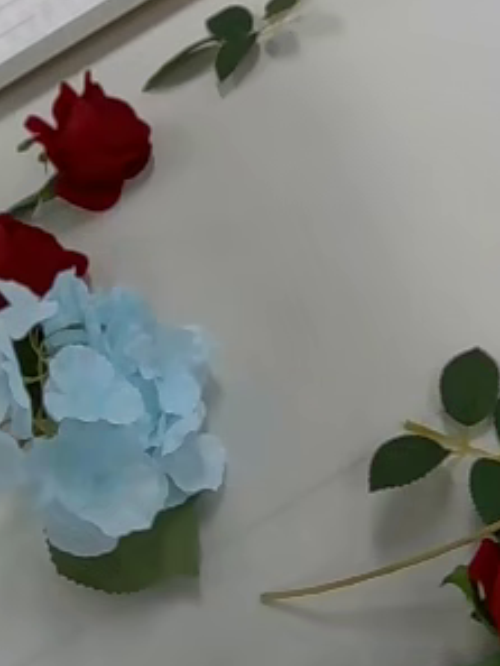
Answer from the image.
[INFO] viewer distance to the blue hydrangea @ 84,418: 0.404 m.
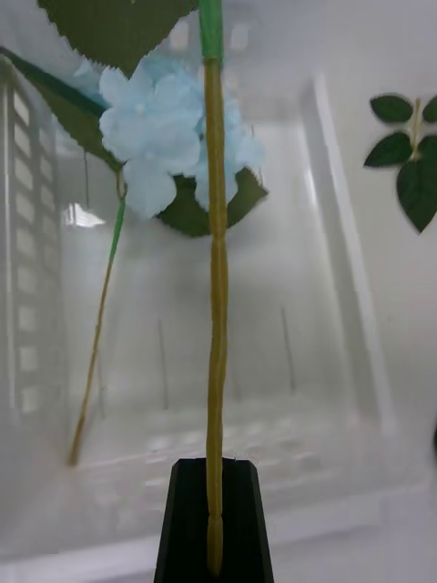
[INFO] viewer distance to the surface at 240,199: 0.316 m.
